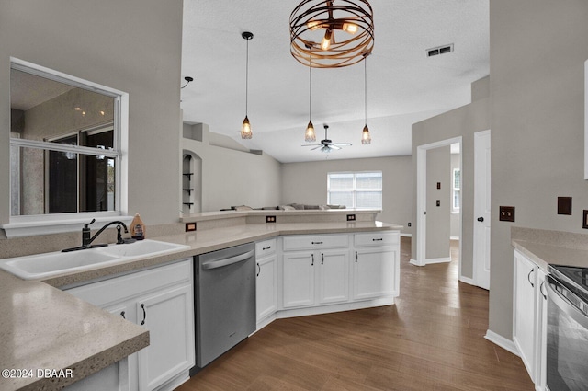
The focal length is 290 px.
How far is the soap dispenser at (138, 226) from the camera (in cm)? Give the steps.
Edges: (137, 213), (137, 240)
Physical size: about 19.6 cm
Size in pixels = 240 - 213 = 27 px
Distance from the camera = focal length * physical size / size in pixels = 290 * 19.6 / 27 = 210.5 cm
